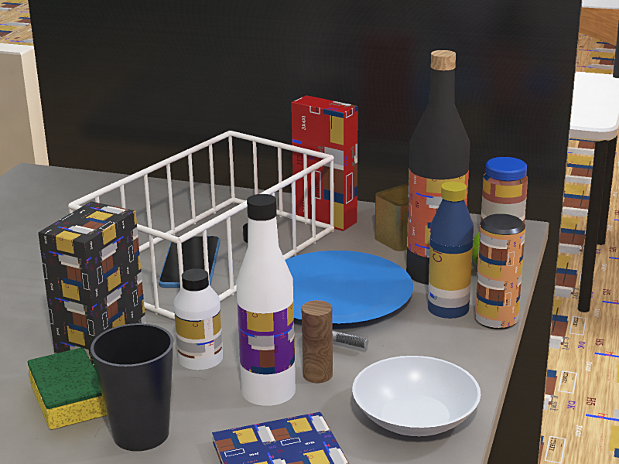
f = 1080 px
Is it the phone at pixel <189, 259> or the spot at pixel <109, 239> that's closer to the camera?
The spot at pixel <109, 239>

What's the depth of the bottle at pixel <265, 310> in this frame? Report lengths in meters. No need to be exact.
1.1 m

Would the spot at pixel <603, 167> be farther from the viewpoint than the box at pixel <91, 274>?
Yep

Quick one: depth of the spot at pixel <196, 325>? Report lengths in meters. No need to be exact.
1.2 m

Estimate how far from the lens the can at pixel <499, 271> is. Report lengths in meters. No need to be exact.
1.3 m

